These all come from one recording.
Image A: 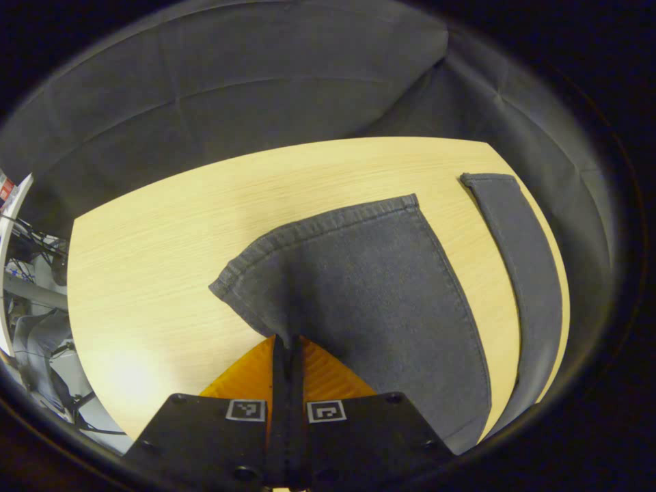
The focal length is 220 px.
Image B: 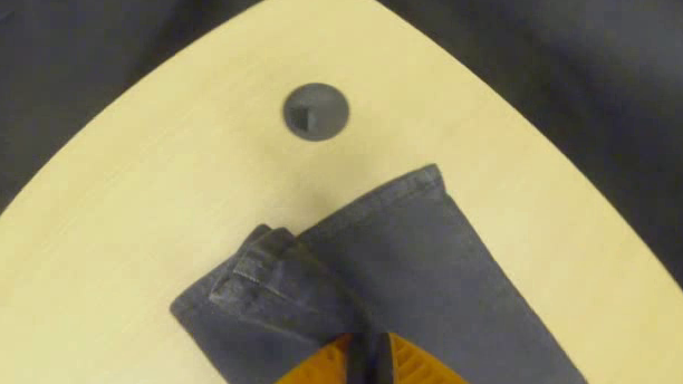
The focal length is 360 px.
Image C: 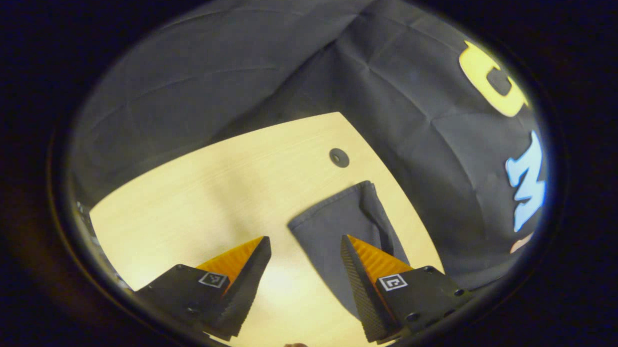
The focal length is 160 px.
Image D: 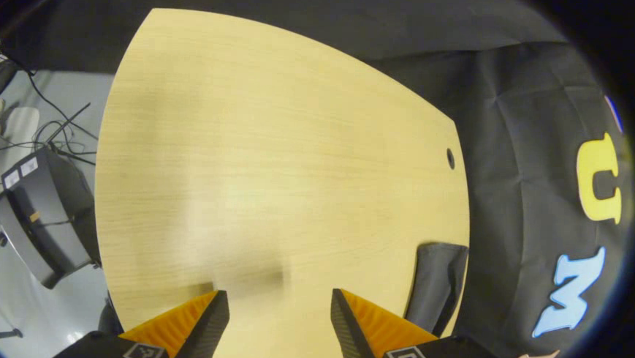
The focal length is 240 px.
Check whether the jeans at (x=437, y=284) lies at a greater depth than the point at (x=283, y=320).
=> yep
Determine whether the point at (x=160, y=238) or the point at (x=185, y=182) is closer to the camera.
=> the point at (x=160, y=238)
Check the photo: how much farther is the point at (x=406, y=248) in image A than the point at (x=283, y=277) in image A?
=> 2.7 cm
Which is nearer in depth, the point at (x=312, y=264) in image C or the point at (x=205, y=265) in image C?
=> the point at (x=205, y=265) in image C
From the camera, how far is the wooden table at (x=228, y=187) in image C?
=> 23.9 cm
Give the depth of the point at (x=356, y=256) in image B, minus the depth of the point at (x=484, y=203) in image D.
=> -31.0 cm
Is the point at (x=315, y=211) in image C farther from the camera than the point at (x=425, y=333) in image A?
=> yep
